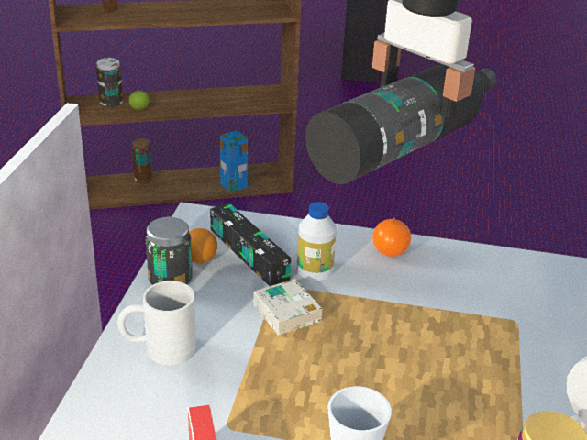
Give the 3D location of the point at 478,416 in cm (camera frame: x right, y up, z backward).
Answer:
(24.1, -25.7, -112.5)

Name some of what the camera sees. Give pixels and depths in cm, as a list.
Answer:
- box (250, 245): 136.0 cm
- jar (169, 251): 128.1 cm

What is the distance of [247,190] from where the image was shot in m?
2.966

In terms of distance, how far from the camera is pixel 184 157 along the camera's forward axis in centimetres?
317.2

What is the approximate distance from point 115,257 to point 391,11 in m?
1.754

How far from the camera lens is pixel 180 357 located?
118.4cm

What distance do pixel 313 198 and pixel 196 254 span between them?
162.3 centimetres

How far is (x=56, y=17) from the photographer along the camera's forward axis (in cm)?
257.0

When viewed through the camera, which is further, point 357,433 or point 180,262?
point 180,262

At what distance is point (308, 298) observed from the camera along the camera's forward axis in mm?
1281

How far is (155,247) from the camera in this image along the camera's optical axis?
1.285 metres

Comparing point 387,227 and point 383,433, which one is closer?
point 383,433

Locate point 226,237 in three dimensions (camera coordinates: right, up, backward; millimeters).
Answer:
(-112, -30, -1428)

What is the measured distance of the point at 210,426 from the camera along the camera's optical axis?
0.989m

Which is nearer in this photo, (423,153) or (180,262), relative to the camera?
(180,262)

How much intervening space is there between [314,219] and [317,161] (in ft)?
0.985

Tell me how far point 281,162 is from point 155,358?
6.376ft

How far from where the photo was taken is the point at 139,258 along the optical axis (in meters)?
2.626
